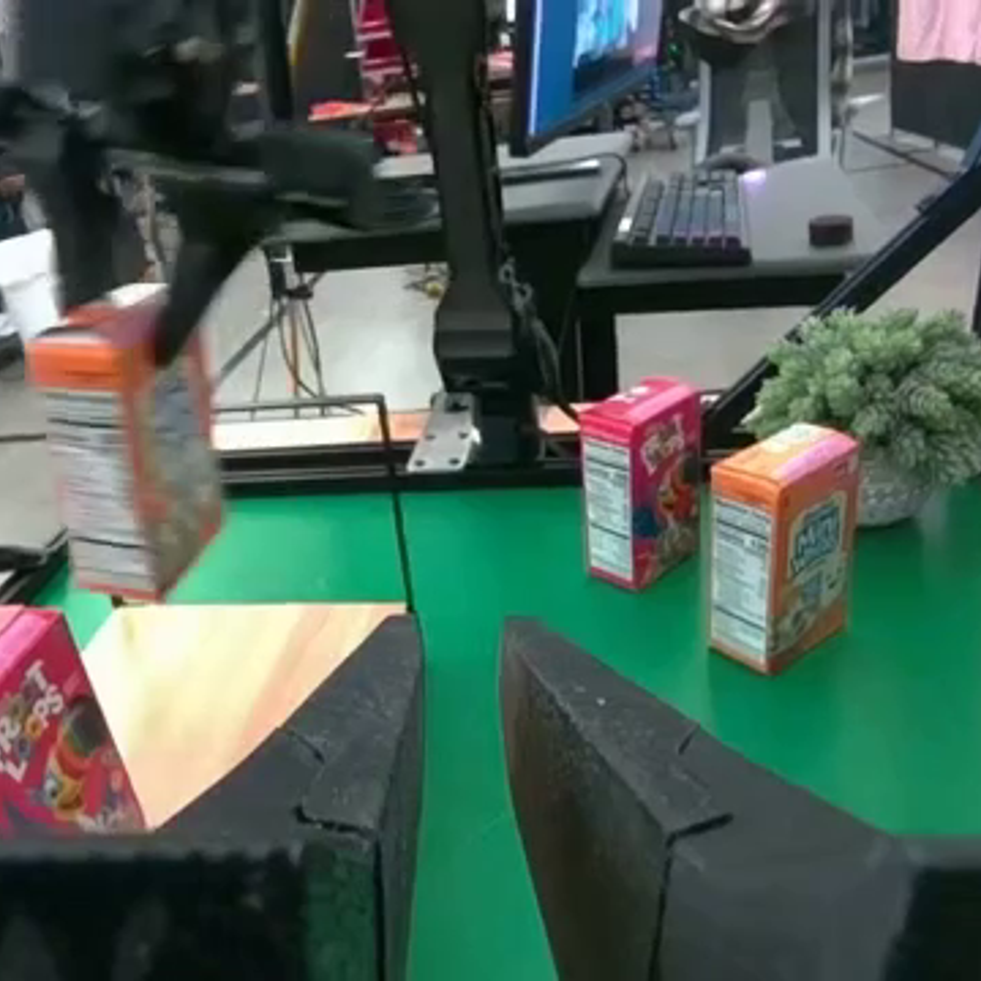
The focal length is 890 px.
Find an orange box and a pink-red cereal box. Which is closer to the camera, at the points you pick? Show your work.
Orange box: pixel (788, 480), depth ≈ 44.9 cm
Pink-red cereal box: pixel (641, 423), depth ≈ 54.2 cm
Depths: 44.9 < 54.2
Closer to the camera: orange box
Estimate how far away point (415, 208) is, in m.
1.111
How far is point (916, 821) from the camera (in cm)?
40.2
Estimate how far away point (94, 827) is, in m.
0.367
